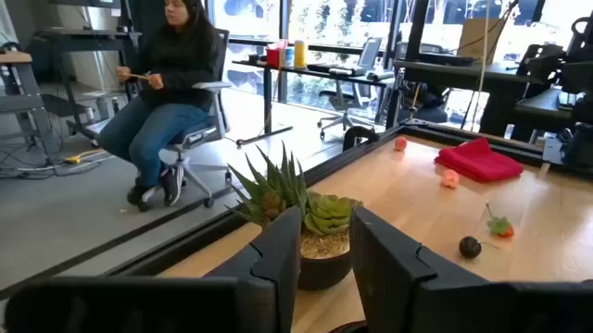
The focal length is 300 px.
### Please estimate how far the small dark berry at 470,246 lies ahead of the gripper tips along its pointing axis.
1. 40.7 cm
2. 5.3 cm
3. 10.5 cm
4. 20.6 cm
4

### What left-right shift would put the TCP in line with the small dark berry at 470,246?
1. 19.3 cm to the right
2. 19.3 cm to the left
1

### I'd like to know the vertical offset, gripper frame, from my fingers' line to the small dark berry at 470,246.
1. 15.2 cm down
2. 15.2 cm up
1

